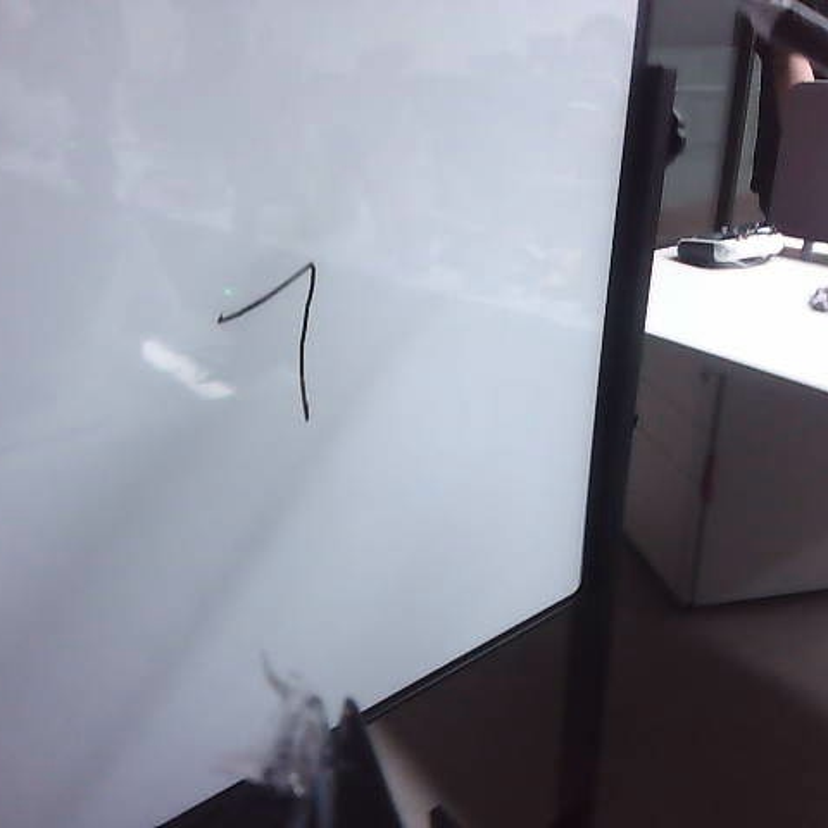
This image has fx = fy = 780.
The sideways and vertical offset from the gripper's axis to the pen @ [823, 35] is 169 mm right and 61 mm up.
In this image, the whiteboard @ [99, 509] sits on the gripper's left.
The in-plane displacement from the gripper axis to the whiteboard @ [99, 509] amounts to 163 mm left and 179 mm down.
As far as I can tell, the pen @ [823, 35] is 303 mm from the camera.
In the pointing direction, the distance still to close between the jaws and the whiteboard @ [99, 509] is 292 mm.
